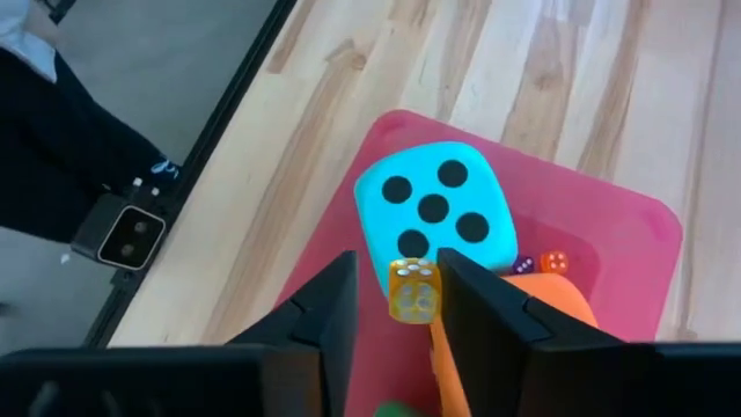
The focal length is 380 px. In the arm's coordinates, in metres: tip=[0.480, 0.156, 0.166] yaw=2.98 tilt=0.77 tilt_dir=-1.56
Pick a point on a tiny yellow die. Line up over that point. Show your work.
Tiny yellow die: pixel (415, 285)
Where the gripper would land: (404, 271)
Gap right in the picture ≈ 0.004 m
Gap up in the picture ≈ -0.006 m
Picture right, in the arm's axes = (cos(yaw), sin(yaw)) = (cos(2.98), sin(2.98)) = (-0.987, 0.161)
Picture up, in the arm's axes = (-sin(yaw), cos(yaw)) = (-0.161, -0.987)
Move = gap right × picture right + gap up × picture up = 0.004 × (-0.987, 0.161) + (-0.006) × (-0.161, -0.987) = (-0.003, 0.007) m
New position = tip + move = (0.480, 0.156) + (-0.003, 0.007) = (0.477, 0.163) m
Distance to move = √((-0.003)² + 0.007²) = 0.008 m
Lined up already (within 0.02 m)? 0.008 < 0.02, so yes
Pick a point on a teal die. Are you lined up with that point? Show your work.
Teal die: pixel (431, 202)
Where the gripper would land: (404, 271)
Gap right in the picture ≈ 0.010 m
Gap up in the picture ≈ 0.057 m
Picture right, in the arm's axes = (cos(yaw), sin(yaw)) = (cos(2.98), sin(2.98)) = (-0.987, 0.161)
Picture up, in the arm's axes = (-sin(yaw), cos(yaw)) = (-0.161, -0.987)
Move = gap right × picture right + gap up × picture up = 0.010 × (-0.987, 0.161) + 0.057 × (-0.161, -0.987) = (-0.019, -0.055) m
New position = tip + move = (0.480, 0.156) + (-0.019, -0.055) = (0.461, 0.101) m
Distance to move = √((-0.019)² + (-0.055)²) = 0.058 m
Lined up (within 0.02 m)? 0.058 ≥ 0.02, so no
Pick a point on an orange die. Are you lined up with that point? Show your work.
Orange die: pixel (554, 261)
Where the gripper would land: (404, 271)
Gap right in the picture ≈ 0.094 m
Gap up in the picture ≈ 0.041 m
Picture right, in the arm's axes = (cos(yaw), sin(yaw)) = (cos(2.98), sin(2.98)) = (-0.987, 0.161)
Picture up, in the arm's axes = (-sin(yaw), cos(yaw)) = (-0.161, -0.987)
Move = gap right × picture right + gap up × picture up = 0.094 × (-0.987, 0.161) + 0.041 × (-0.161, -0.987) = (-0.099, -0.025) m
New position = tip + move = (0.480, 0.156) + (-0.099, -0.025) = (0.381, 0.131) m
Distance to move = √((-0.099)² + (-0.025)²) = 0.102 m
Lined up (within 0.02 m)? 0.102 ≥ 0.02, so no
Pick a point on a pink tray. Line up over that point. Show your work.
Pink tray: pixel (580, 216)
Where the gripper would land: (404, 271)
Gap right in the picture ≈ 0.119 m
Gap up in the picture ≈ 0.074 m
Picture right, in the arm's axes = (cos(yaw), sin(yaw)) = (cos(2.98), sin(2.98)) = (-0.987, 0.161)
Picture up, in the arm's axes = (-sin(yaw), cos(yaw)) = (-0.161, -0.987)
Move = gap right × picture right + gap up × picture up = 0.119 × (-0.987, 0.161) + 0.074 × (-0.161, -0.987) = (-0.129, -0.054) m
New position = tip + move = (0.480, 0.156) + (-0.129, -0.054) = (0.351, 0.102) m
Distance to move = √((-0.129)² + (-0.054)²) = 0.140 m
Lined up already (within 0.02 m)? 0.140 ≥ 0.02, so no
